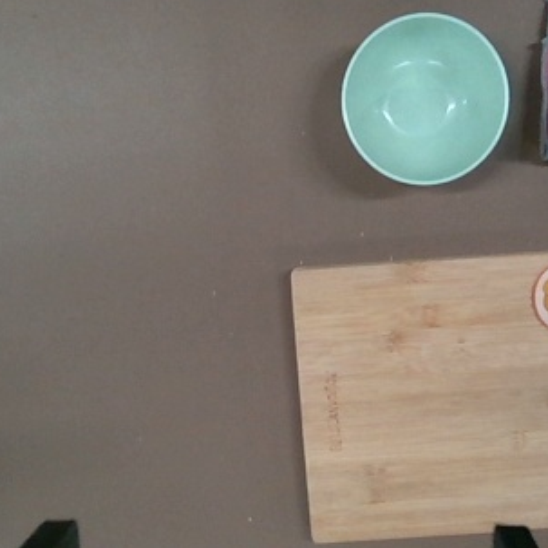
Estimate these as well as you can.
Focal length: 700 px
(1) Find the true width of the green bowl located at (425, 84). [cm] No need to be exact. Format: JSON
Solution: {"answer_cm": 12}
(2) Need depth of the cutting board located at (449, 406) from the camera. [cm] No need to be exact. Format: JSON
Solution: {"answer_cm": 58}
